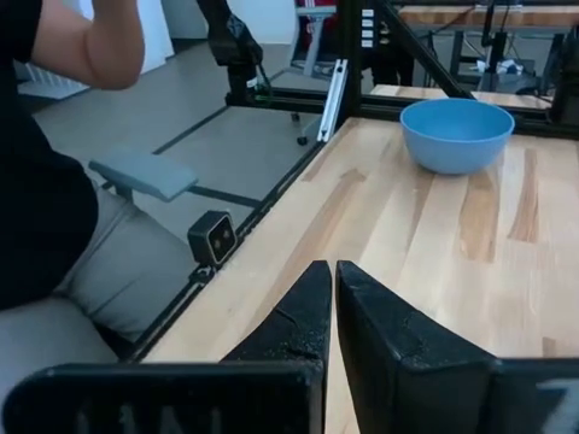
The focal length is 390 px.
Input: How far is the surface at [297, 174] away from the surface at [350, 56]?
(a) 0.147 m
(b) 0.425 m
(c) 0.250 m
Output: c
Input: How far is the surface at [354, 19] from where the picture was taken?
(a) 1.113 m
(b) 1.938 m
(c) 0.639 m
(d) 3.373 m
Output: c
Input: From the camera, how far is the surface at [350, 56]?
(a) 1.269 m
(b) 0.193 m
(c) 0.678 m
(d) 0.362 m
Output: c
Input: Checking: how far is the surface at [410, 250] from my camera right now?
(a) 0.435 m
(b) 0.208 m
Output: a
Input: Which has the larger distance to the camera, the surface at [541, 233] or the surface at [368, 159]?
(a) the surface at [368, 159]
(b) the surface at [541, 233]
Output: a
